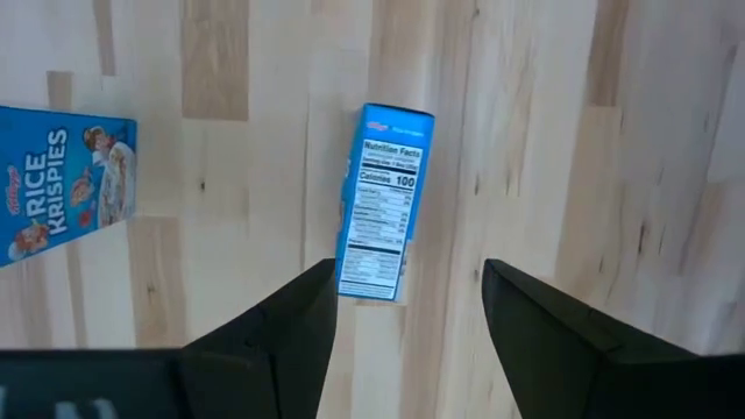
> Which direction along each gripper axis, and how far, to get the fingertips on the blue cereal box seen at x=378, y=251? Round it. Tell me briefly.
It's 1cm left, 5cm down and 12cm forward in the gripper's frame.
